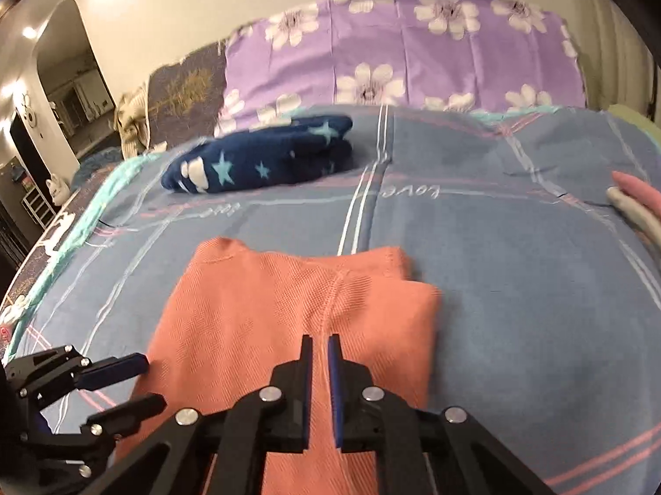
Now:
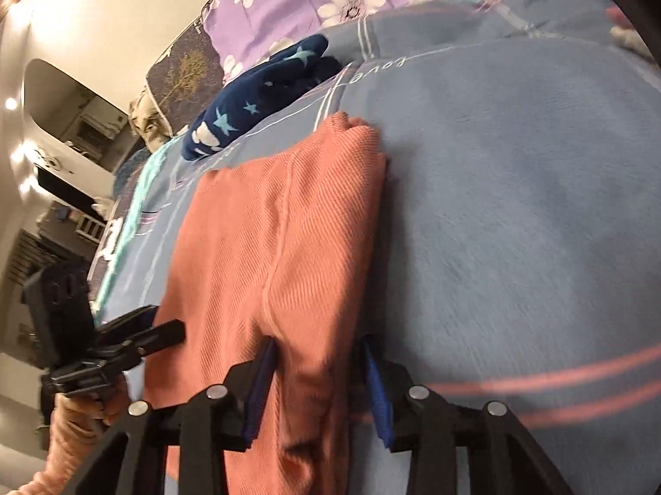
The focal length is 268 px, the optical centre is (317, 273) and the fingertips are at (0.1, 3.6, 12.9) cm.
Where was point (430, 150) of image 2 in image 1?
[466, 311]
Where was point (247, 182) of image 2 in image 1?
[274, 277]
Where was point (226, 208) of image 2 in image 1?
[243, 296]
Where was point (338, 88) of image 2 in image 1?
[369, 197]
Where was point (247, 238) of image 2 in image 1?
[273, 345]
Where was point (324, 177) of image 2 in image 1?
[381, 320]
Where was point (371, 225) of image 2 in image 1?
[428, 385]
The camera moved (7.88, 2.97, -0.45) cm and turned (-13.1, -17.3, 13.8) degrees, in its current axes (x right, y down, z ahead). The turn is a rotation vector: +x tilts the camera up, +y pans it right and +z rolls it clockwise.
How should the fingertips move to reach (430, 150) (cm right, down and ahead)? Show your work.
In image 1: (466, 311)
Lens distortion: too large to triangulate
Depth by eye ≈ 12.5 cm
Right of the camera ≈ 6.1 cm
Down from the camera ≈ -6.7 cm
Offset = (right, down, depth) − fingertips = (6.1, -6.7, 12.5) − (0.1, 3.6, 12.9) = (6.0, -10.3, -0.4) cm
Would closing now pinch that exact spot? no
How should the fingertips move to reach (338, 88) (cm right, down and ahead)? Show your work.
In image 1: (369, 197)
Lens distortion: large, but it has little effect on this depth
Corrected for the turn = (369, 197) rotated by (13.1, 17.3, -13.8) degrees = (438, 88)
Disparity in x = 438 − 338 = 100 px
Pixels from centre = 438 − 317 = 121 px
Depth = (focal length × move right − pixels from centre × move ahead) / disparity = (268 × 7.88 − 121 × (-0.45)) / 100 = (2111.84 − (-54.45)) / 100 = 2166.29 / 100 = 21.7 cm
Right of the camera ≈ 2.1 cm
Down from the camera ≈ -18.2 cm
Offset = (right, down, depth) − fingertips = (2.1, -18.2, 21.7) − (0.1, 3.6, 12.9) = (2.0, -21.8, 8.8) cm
Would closing now pinch that exact spot? no
